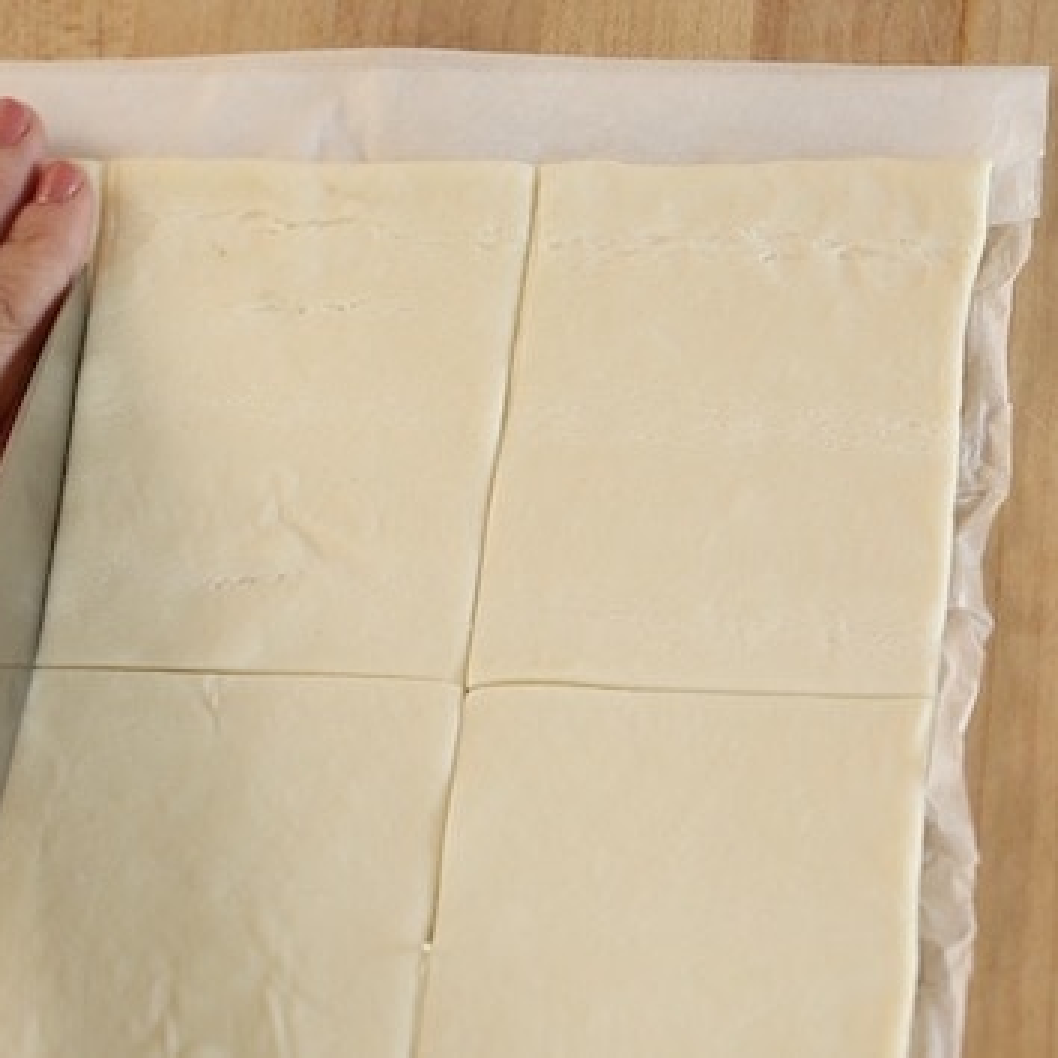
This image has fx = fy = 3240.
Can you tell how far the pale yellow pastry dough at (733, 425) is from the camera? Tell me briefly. 0.673 meters, roughly.
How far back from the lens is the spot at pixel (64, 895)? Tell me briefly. 0.674 meters.
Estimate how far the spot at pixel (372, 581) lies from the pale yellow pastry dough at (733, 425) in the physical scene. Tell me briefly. Best guess: 0.082 meters.
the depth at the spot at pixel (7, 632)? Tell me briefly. Approximately 0.674 meters.
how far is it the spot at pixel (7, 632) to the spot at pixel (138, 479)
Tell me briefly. Roughly 0.049 meters.
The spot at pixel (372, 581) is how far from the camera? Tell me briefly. It's roughly 0.680 meters from the lens.
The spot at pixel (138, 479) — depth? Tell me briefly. It's roughly 0.699 meters from the lens.
